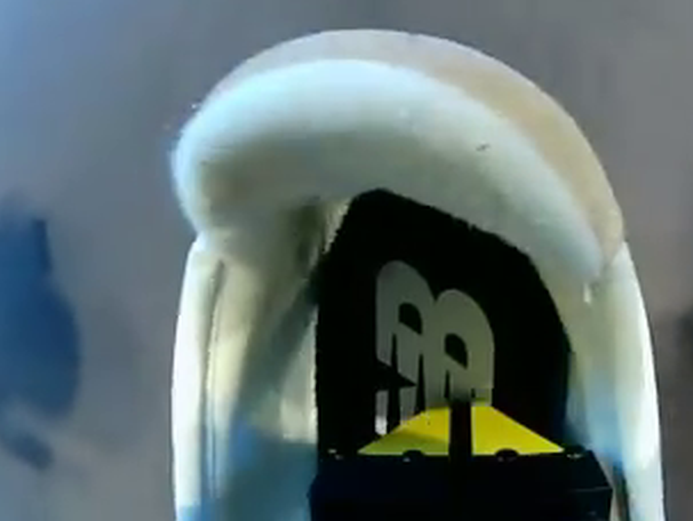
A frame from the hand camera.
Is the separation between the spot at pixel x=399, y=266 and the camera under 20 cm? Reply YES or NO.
YES
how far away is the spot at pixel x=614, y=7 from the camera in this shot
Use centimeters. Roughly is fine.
14 cm
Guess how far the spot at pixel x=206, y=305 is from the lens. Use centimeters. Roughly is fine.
8 cm
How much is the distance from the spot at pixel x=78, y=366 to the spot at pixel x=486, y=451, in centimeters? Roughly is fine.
18 cm
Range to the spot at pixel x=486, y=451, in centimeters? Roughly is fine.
8 cm
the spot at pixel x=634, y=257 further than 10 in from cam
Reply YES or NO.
NO
